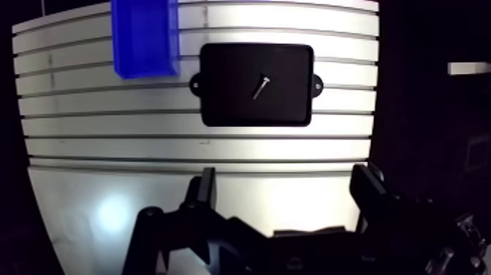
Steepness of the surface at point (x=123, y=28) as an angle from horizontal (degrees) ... 89°
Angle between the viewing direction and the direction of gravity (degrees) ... 16°
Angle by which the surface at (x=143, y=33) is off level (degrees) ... 1°
